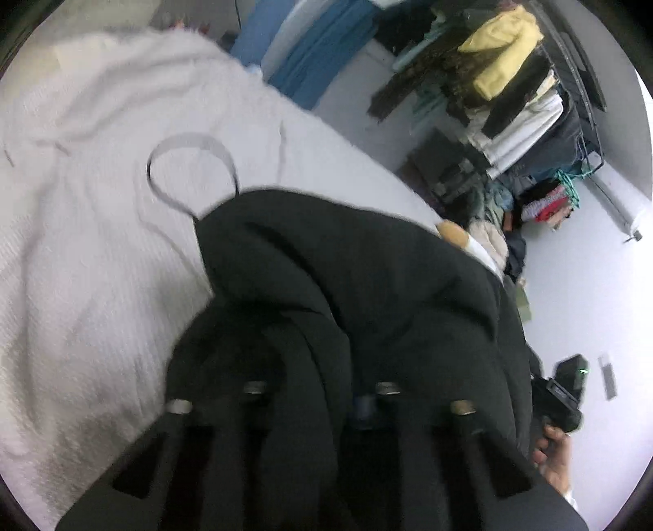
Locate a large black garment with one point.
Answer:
(347, 278)

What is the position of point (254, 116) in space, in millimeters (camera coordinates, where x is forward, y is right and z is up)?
(432, -138, 327)

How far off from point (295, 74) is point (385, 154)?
3.620ft

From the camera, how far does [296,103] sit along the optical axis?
1649 mm

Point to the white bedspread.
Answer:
(82, 244)

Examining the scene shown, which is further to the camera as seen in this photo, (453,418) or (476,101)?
(476,101)

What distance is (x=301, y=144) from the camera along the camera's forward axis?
1.576ft

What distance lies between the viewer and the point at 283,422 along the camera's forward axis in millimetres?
65

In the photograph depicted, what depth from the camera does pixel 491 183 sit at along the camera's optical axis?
5.489 feet

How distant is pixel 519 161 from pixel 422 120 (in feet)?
2.244

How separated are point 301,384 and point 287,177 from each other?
363mm

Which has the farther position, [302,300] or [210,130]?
[210,130]

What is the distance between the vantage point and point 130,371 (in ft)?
0.430

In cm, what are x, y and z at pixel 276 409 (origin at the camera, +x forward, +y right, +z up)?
(7.1, -1.4, -4.2)

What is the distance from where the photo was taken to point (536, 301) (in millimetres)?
1531

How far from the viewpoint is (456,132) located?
5.676 feet

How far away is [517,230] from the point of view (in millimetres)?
1593

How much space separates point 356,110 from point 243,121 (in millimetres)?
1811

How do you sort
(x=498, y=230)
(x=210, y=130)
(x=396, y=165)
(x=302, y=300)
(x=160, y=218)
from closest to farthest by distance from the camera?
(x=302, y=300) < (x=160, y=218) < (x=210, y=130) < (x=498, y=230) < (x=396, y=165)
